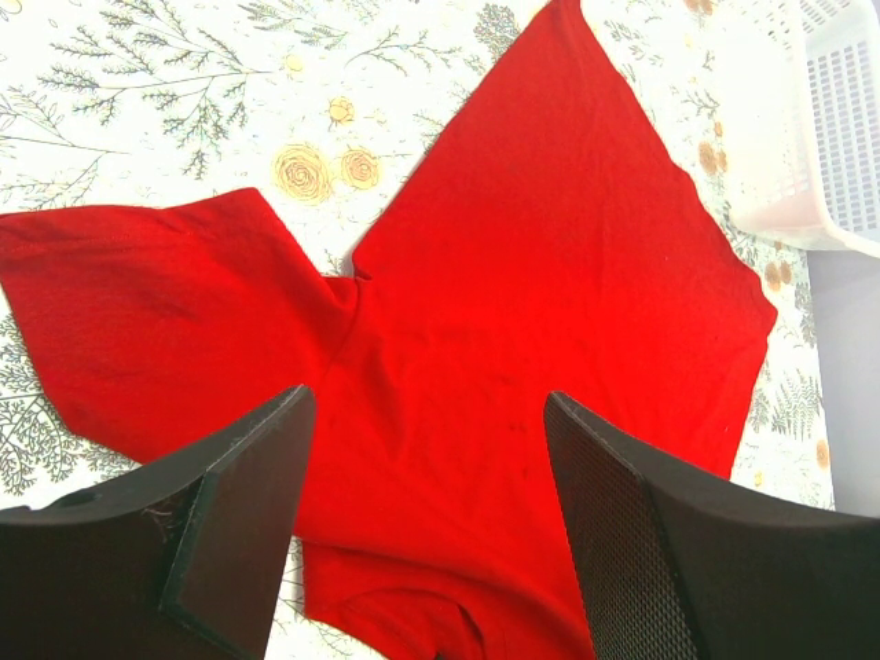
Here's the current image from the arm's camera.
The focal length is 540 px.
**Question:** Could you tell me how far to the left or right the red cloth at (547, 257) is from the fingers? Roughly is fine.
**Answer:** right 9 cm

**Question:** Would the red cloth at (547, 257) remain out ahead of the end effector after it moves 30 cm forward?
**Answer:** no

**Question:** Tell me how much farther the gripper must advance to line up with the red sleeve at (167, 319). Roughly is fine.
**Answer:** 9 cm

